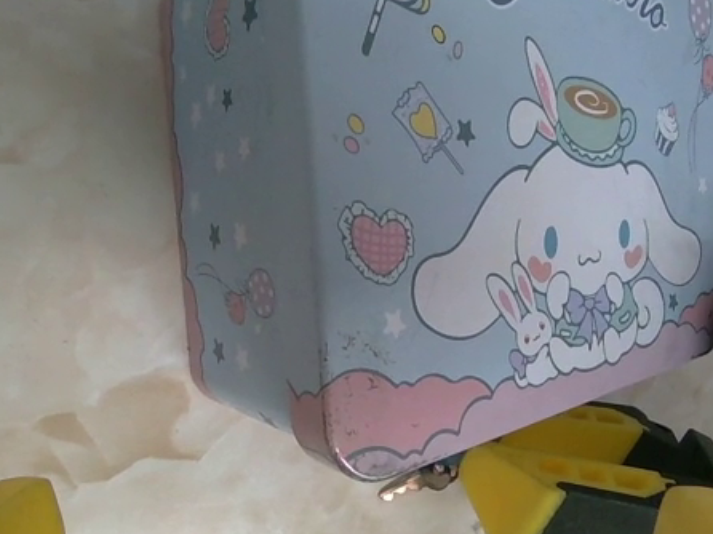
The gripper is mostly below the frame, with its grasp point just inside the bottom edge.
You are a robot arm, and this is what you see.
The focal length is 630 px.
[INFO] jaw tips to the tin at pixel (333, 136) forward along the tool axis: 0.050 m.
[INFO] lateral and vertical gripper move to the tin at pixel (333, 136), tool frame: Left: 0.005 m, then up: 0.045 m.
